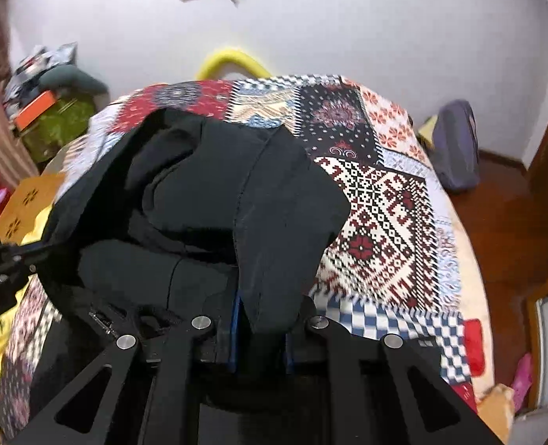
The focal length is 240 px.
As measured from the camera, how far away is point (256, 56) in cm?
99.9

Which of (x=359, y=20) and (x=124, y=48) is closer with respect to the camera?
(x=359, y=20)

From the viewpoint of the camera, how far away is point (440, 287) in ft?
0.93

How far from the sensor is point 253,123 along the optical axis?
17.90 inches

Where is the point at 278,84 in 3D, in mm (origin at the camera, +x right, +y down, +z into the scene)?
(16, -320, 501)

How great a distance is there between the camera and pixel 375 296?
26.8 cm

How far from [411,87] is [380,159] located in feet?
3.38

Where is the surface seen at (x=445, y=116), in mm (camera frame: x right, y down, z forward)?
(877, -516, 907)

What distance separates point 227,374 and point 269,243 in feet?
0.17

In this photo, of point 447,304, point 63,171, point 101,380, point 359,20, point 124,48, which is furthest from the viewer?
point 124,48

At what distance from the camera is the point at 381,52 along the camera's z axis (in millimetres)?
877

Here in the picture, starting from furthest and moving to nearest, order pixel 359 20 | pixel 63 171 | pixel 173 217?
pixel 359 20 > pixel 63 171 > pixel 173 217

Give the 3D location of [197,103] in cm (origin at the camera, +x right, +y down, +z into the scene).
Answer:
(-16.4, -26.2, 46.7)

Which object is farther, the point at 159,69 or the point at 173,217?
the point at 159,69

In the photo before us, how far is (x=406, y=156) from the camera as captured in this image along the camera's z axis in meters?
0.39

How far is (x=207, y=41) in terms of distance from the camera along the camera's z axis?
3.055 ft

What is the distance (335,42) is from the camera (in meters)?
0.89

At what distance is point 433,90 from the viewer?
0.96m

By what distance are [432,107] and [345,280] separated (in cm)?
133.5

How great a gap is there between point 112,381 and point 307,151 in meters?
0.38

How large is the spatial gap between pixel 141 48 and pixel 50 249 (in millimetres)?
1371

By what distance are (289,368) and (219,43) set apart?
1.31 meters

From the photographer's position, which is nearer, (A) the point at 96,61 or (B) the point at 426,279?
(B) the point at 426,279
